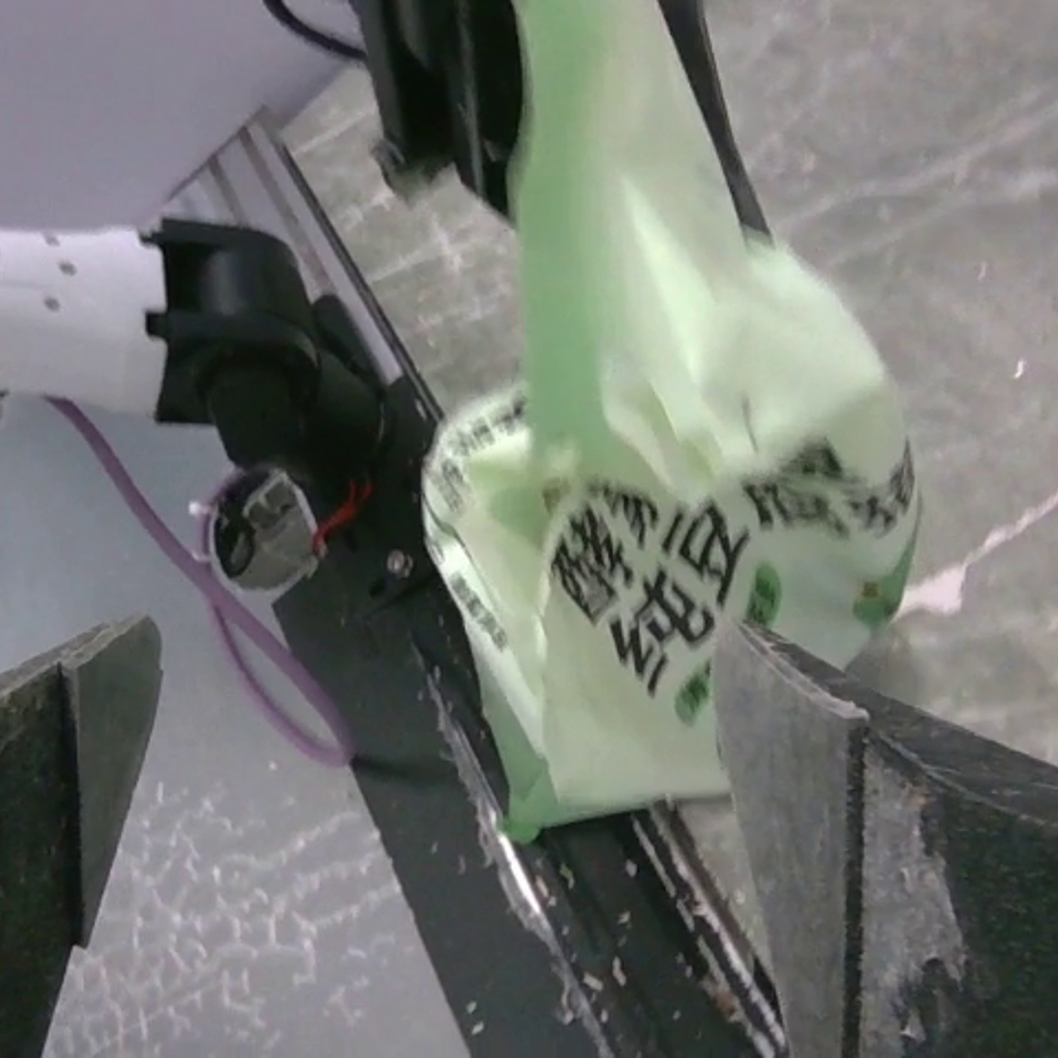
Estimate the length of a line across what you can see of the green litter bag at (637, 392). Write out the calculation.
Physical size: about 9.6 cm
Opposite edges: (440, 437), (870, 341)
Apparent size = sqrt((870 - 440)^2 + (437 - 341)^2) = 441 px
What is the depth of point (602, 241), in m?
0.16
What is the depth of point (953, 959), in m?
0.08
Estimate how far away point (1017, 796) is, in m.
0.08
